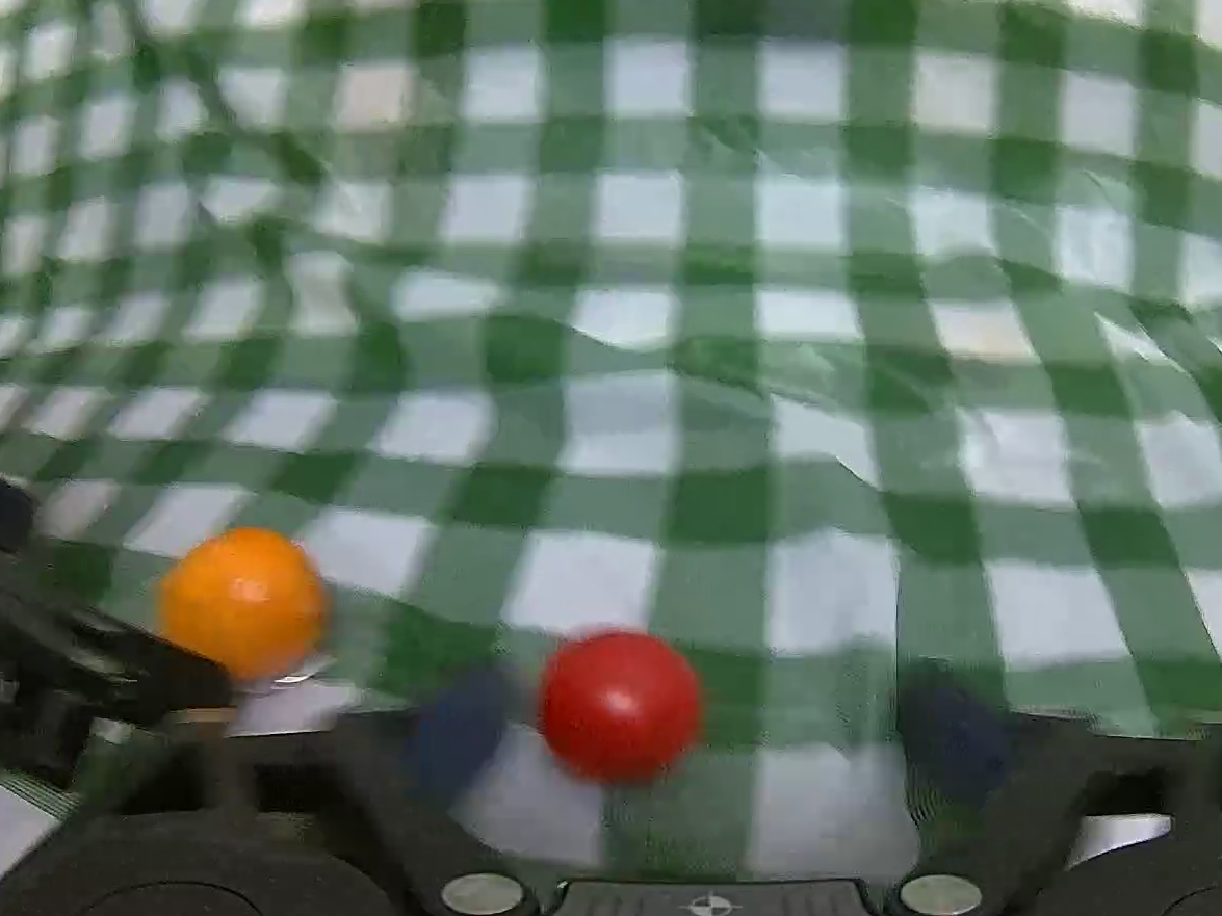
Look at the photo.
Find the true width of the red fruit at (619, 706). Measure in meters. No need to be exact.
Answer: 0.03 meters
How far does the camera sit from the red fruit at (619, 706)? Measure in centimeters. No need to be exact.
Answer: 13 centimeters
